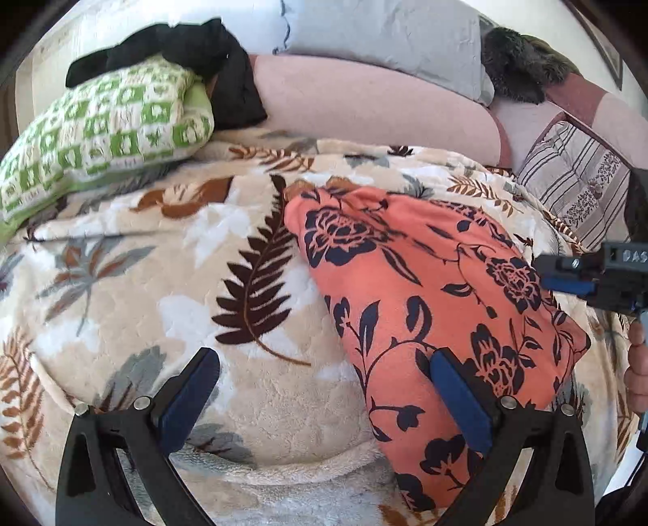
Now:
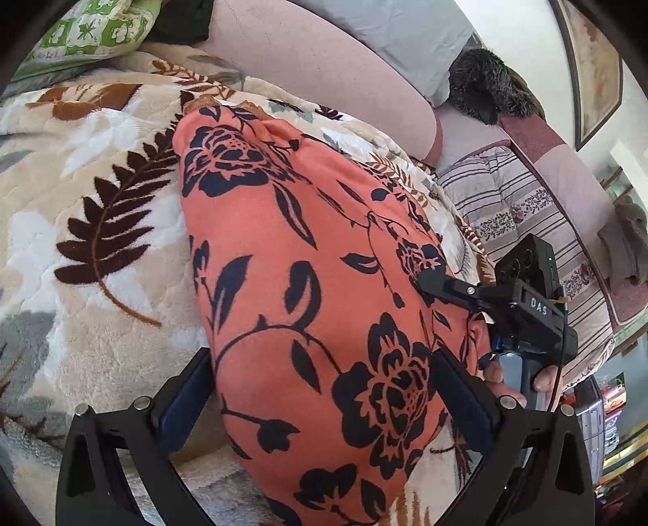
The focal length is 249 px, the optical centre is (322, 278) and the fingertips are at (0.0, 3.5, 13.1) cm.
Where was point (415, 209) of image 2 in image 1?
[497, 230]
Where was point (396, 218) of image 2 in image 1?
[482, 242]
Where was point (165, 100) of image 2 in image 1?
[260, 186]
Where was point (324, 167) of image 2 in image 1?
[412, 216]
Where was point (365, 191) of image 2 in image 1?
[451, 226]
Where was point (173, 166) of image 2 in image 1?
[290, 242]
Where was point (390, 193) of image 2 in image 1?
[472, 221]
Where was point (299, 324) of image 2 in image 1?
[418, 337]
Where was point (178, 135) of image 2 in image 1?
[289, 218]
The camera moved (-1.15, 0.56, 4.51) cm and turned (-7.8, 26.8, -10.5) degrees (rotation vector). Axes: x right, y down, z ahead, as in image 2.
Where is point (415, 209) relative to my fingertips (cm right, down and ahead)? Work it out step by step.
Match in image 1: (497, 230)
Lens distortion: too large to triangulate
Depth by eye: about 24.3 cm
Right of the camera: about 9.8 cm
Down from the camera: about -7.3 cm
From the fingertips = (right, down, depth) - fingertips = (9.8, -7.3, 24.3) - (0.0, 3.5, 13.1) = (9.8, -10.8, 11.2) cm
Would the fingertips close on that exact spot? no
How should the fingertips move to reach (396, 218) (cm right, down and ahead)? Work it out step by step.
Match in image 1: (482, 242)
Lens distortion: too large to triangulate
Depth by eye: about 21.2 cm
Right of the camera: about 6.6 cm
Down from the camera: about -5.4 cm
From the fingertips = (right, down, depth) - fingertips = (6.6, -5.4, 21.2) - (0.0, 3.5, 13.1) = (6.6, -8.9, 8.1) cm
Would the fingertips close on that exact spot? no
